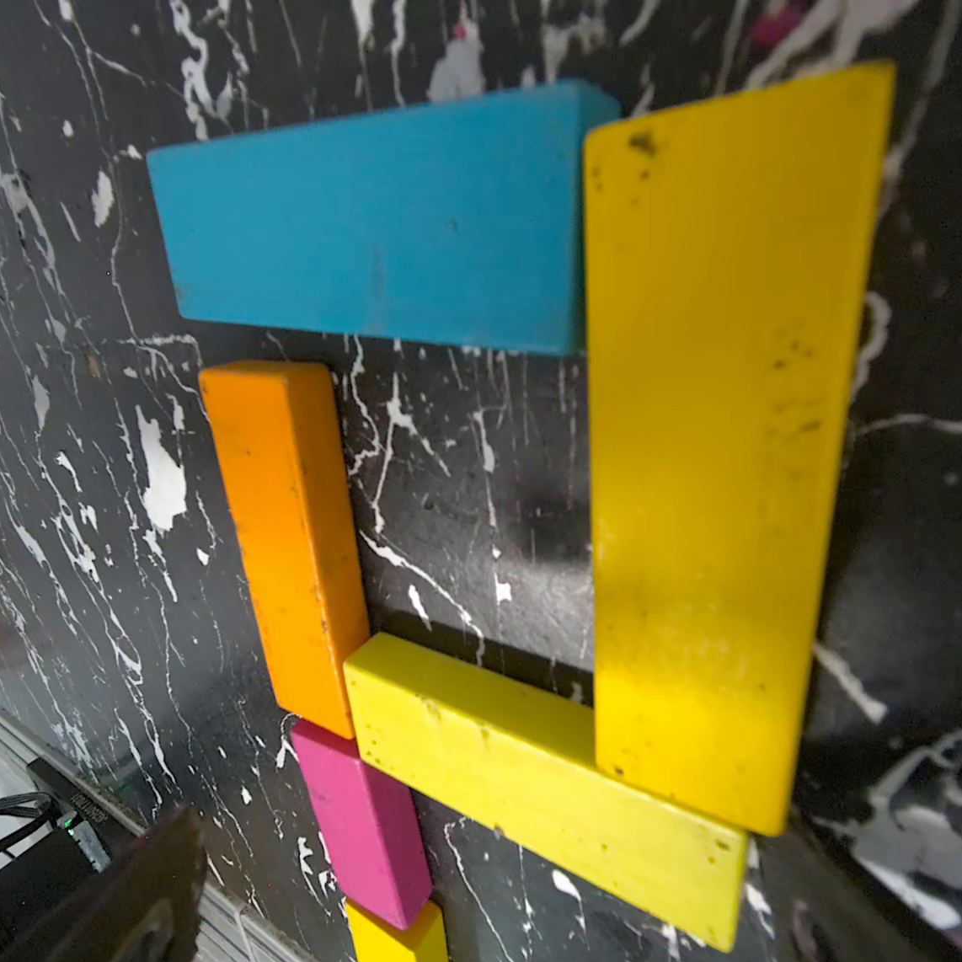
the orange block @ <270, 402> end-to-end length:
8.8 centimeters
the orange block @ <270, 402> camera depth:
11.6 centimeters
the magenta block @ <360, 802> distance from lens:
15.3 centimeters
